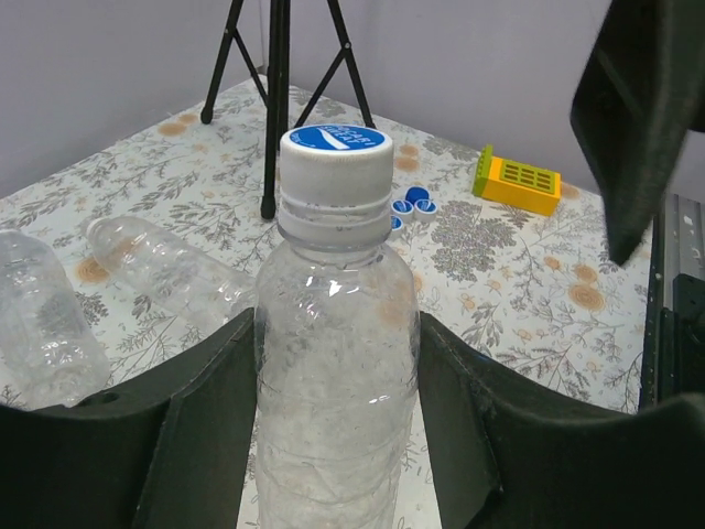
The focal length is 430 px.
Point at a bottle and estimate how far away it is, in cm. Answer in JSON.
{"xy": [336, 311], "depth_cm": 11.4}
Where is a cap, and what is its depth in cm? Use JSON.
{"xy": [336, 168], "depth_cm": 10.0}
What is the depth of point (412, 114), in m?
0.757
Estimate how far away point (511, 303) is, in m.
0.466
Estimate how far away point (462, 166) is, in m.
0.651
